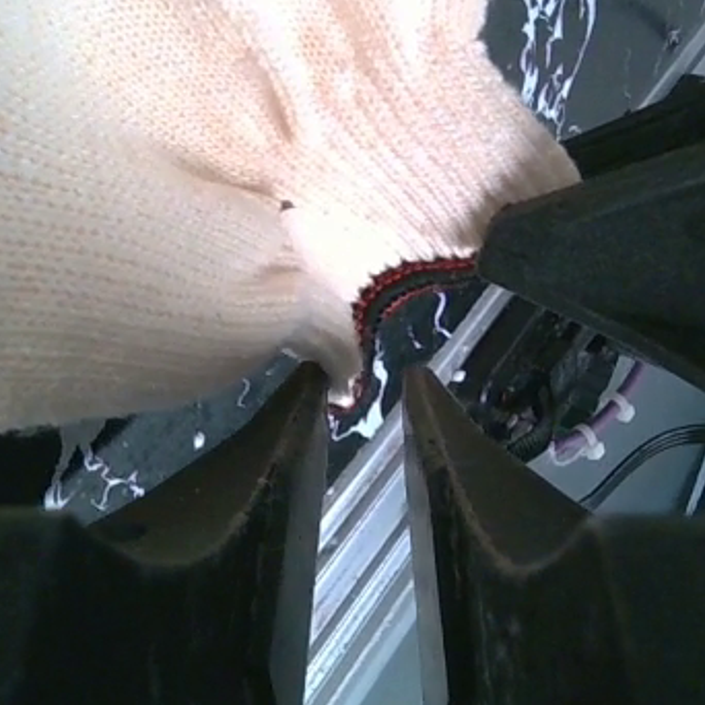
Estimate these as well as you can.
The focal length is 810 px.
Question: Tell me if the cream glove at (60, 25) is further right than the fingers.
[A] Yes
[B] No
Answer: B

